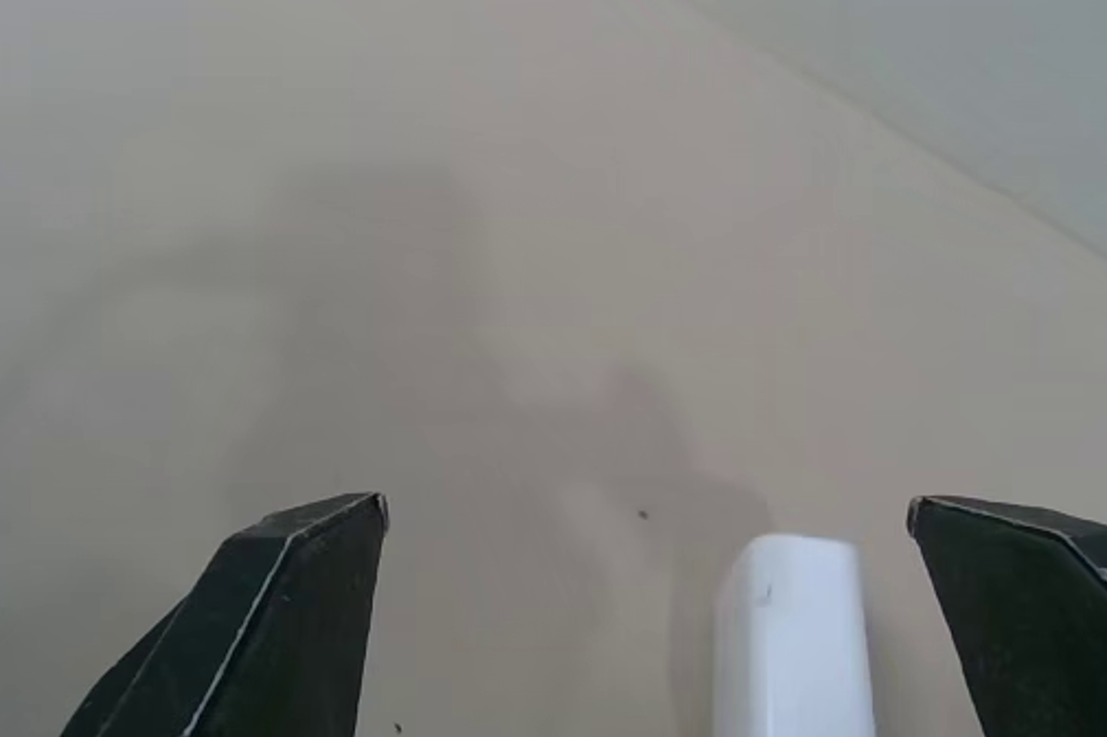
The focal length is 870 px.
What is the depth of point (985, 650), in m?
0.088
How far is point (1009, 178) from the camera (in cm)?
32.8
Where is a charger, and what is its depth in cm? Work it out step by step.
Pixel: (794, 676)
Edge pixels: (713, 718), (873, 718)
Size in the image = 873 - 713 = 160 px
Physical size ~ 3.1 cm
Depth = focal length * physical size / size in the image = 870 * 3.1 / 160 = 16.9 cm
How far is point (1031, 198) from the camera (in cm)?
32.3
